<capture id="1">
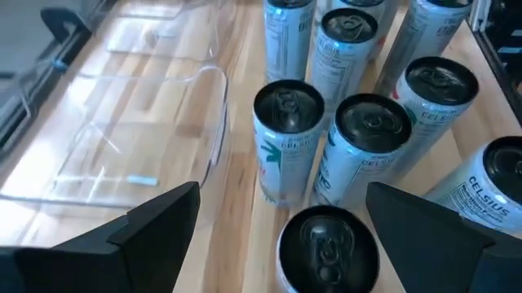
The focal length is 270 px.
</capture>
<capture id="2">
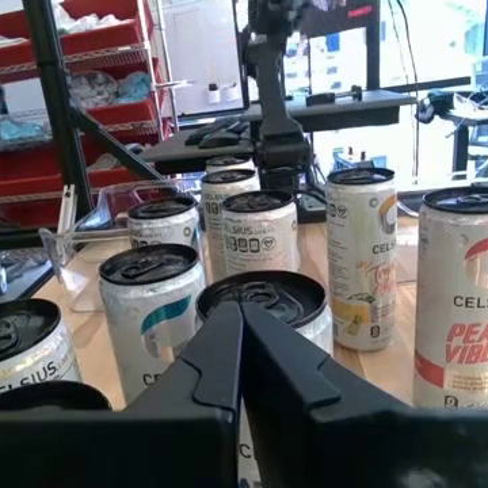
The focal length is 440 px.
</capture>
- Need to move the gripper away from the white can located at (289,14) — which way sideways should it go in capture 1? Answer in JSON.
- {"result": "left"}
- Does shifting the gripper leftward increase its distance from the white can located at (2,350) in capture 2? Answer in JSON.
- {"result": false}
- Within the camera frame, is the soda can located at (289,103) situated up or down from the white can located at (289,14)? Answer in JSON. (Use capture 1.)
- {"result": "down"}
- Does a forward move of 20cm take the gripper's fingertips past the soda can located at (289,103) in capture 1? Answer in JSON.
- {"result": true}
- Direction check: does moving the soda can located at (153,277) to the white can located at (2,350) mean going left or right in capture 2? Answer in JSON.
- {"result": "left"}
